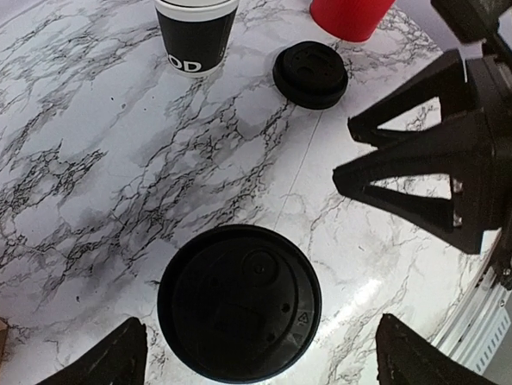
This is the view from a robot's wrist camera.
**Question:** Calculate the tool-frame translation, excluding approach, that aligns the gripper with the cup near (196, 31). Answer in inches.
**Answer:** left 2.2 inches and up 4.5 inches

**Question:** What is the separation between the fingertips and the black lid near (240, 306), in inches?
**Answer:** 1.6 inches

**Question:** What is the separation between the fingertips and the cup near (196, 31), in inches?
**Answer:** 9.5 inches

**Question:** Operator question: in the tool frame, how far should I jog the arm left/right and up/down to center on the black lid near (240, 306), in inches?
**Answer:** left 0.4 inches and down 0.9 inches

